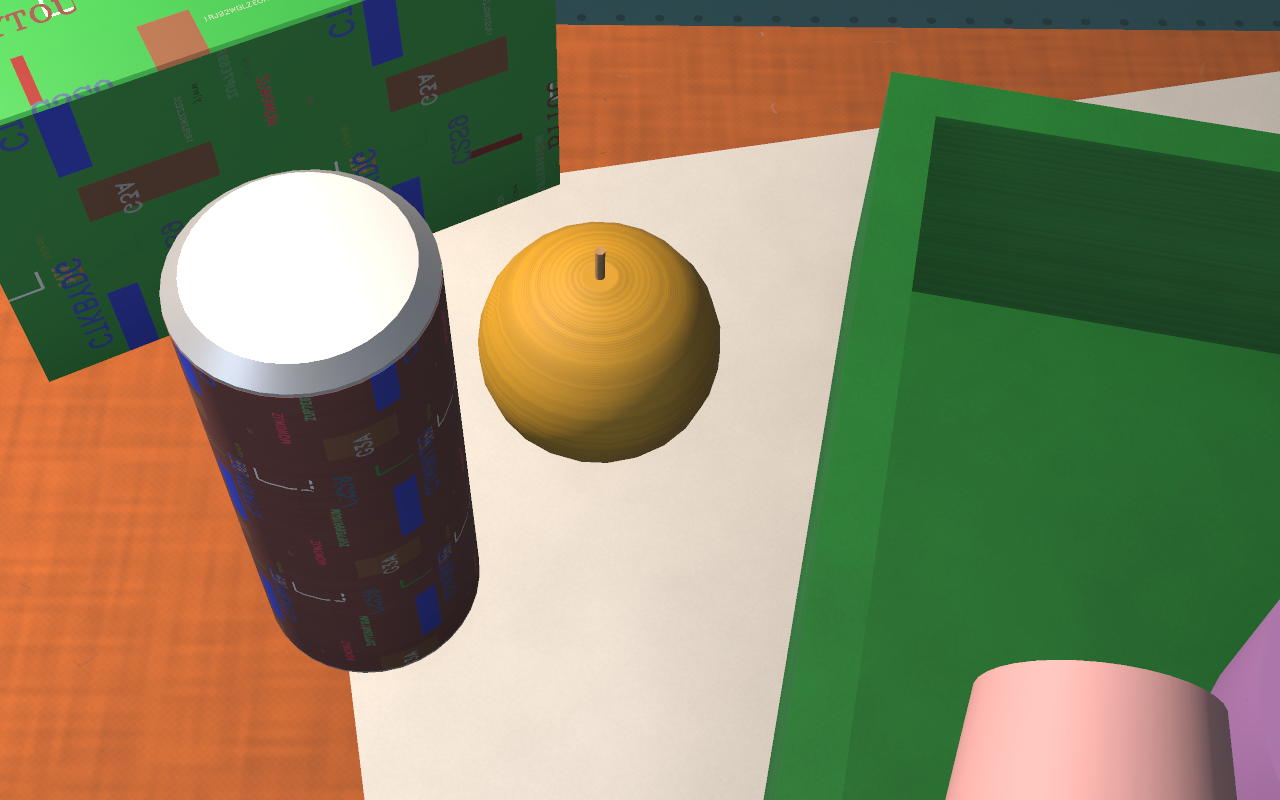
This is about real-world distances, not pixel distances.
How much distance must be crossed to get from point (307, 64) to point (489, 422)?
0.106m

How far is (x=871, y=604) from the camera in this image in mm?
426

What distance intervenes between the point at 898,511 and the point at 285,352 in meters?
0.192

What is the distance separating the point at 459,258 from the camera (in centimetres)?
48.5

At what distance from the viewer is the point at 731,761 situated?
0.406 m

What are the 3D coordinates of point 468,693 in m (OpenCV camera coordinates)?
(-0.042, 0.072, 0.413)

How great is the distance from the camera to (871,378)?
376 millimetres

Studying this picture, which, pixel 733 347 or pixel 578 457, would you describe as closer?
pixel 578 457

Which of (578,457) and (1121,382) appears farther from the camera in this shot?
(1121,382)

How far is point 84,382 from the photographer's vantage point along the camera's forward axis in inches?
18.18

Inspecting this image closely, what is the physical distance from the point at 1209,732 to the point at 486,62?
24.3 cm

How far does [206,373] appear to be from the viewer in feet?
1.010

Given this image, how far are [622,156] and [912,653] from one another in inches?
7.08

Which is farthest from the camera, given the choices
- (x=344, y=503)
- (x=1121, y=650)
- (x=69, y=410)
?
(x=69, y=410)

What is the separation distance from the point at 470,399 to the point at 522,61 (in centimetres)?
9.2

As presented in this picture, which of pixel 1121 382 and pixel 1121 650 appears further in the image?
pixel 1121 382

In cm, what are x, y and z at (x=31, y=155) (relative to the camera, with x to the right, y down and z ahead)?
(-14.2, -5.7, 39.3)

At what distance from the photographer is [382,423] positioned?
32.3 centimetres

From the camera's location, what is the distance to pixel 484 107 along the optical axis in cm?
45.6

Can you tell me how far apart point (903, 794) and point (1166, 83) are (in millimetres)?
256

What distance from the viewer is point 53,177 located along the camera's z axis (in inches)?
15.80

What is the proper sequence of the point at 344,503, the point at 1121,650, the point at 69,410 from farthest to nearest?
1. the point at 69,410
2. the point at 1121,650
3. the point at 344,503

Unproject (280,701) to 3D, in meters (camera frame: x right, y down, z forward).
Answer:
(-0.088, 0.074, 0.413)
